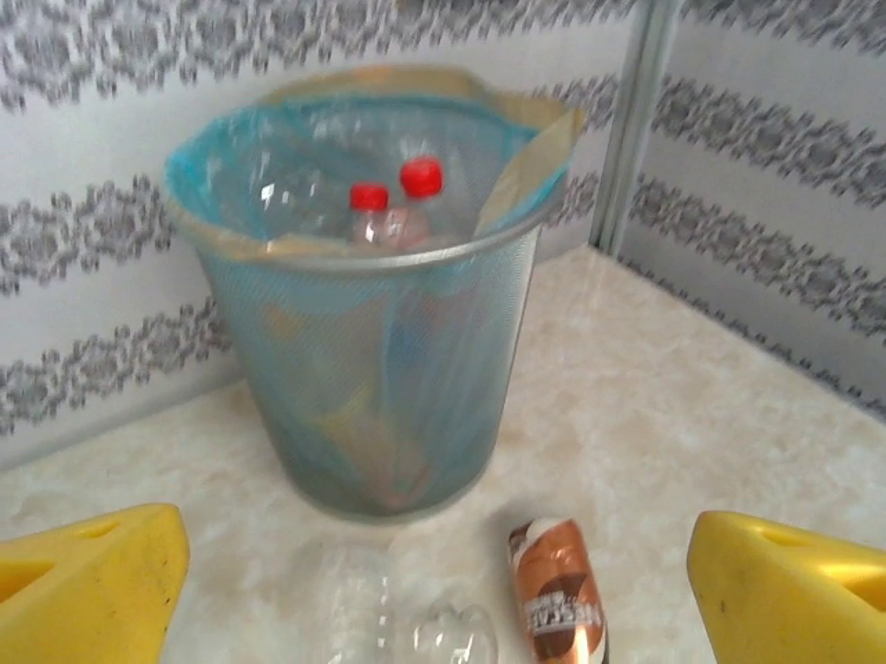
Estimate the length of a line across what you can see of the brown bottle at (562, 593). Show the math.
Real span ≈ 5.3 cm
Endpoints: (521, 604), (596, 585)
Span in the image = √((596 − 521)² + (604 − 585)²) = 77 px
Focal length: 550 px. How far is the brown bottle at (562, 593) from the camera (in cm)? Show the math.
Distance from the camera = focal length × real span / span in the image = 550 × 5.3 / 77 = 37.9 cm
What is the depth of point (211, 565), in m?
0.438
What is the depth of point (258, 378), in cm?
38.0
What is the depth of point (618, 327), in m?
0.675
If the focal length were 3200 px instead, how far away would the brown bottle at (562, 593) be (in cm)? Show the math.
Distance from the camera = focal length × real span / span in the image = 3200 × 5.3 / 77 = 220.3 cm
